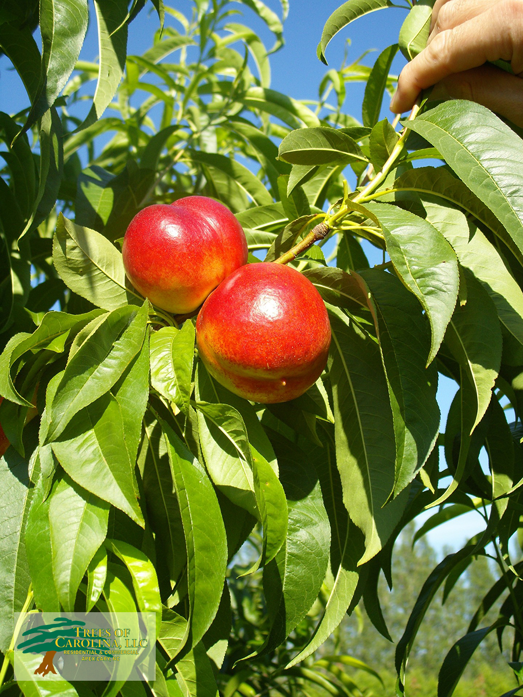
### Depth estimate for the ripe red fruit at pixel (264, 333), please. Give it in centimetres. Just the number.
36.1

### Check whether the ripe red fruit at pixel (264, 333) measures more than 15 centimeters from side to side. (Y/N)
N

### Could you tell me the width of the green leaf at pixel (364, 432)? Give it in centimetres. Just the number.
2.9

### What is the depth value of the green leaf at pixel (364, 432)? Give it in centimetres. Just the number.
39.9

